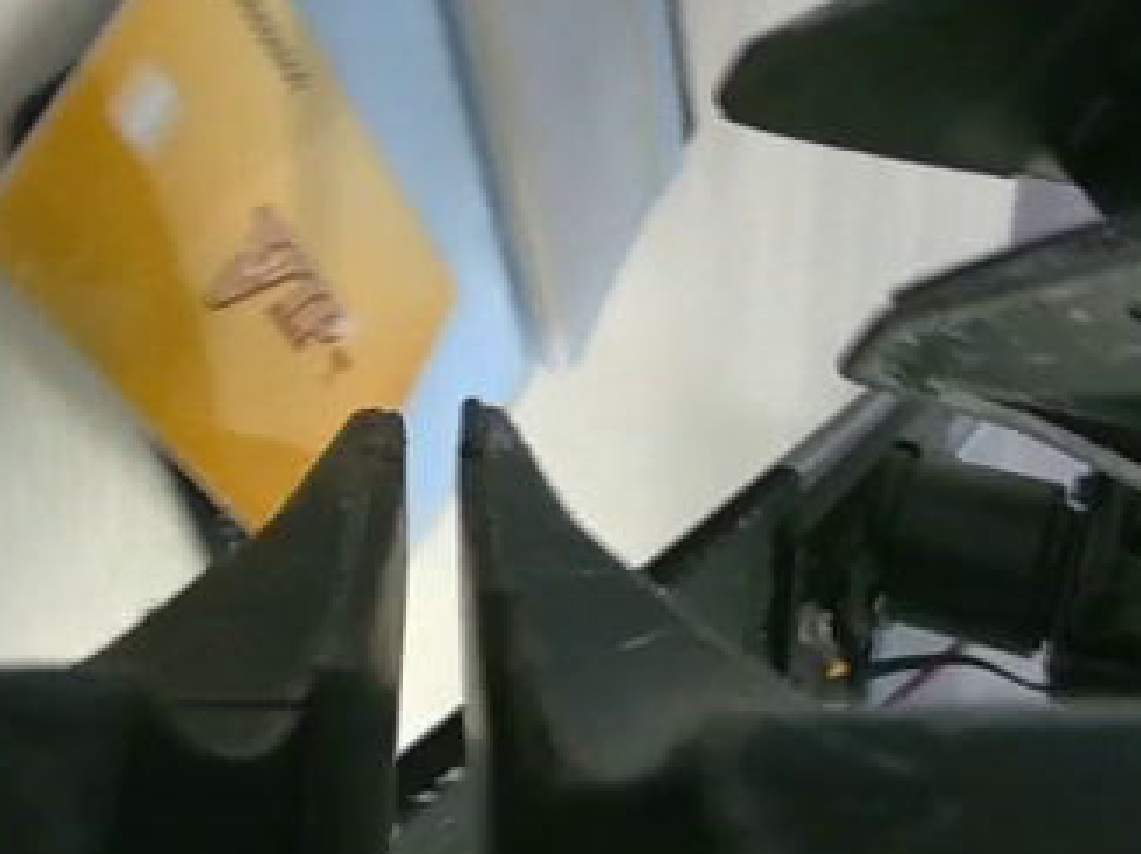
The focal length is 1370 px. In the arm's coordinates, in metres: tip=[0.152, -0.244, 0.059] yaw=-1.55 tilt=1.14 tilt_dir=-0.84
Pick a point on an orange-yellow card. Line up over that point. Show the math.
Orange-yellow card: at (204, 218)
Going straight down, the gripper lands at: (181, 386)
Offset right in the picture ≈ 0.004 m
Offset up in the picture ≈ 0.020 m
Picture right, in the arm's axes = (cos(yaw), sin(yaw)) = (cos(-1.55), sin(-1.55)) = (0.021, -1.000)
Picture up, in the arm's axes = (-sin(yaw), cos(yaw)) = (1.000, 0.021)
Move = offset right × picture right + offset up × picture up = 0.004 × (0.021, -1.000) + 0.020 × (1.000, 0.021) = (0.020, -0.004) m
Target = tip + move = (0.152, -0.244) + (0.020, -0.004) = (0.172, -0.248) m
Length of the move = √(0.020² + (-0.004)²) = 0.02040 m
Lined up to begin with (within 0.02 m)? 0.02040 ≥ 0.02, so no
